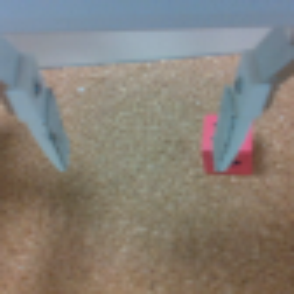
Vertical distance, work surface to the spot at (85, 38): 24 mm
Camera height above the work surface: 255 mm
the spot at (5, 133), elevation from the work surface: 0 mm
